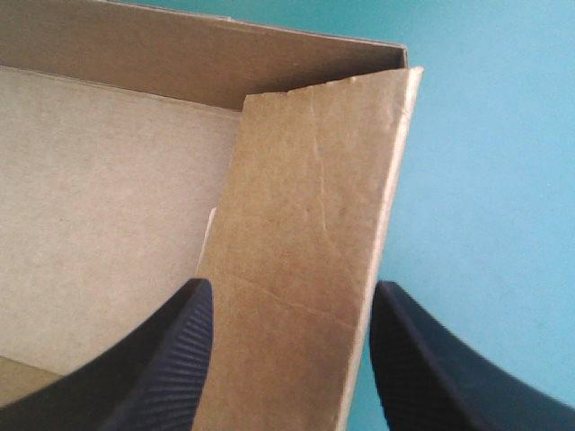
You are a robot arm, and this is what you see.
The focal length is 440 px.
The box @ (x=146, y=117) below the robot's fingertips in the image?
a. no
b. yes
a.
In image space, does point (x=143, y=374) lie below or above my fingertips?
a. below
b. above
a.
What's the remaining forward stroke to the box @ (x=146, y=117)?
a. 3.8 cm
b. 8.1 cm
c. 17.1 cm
c.
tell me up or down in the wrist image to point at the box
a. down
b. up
b.
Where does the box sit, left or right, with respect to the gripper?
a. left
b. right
a.
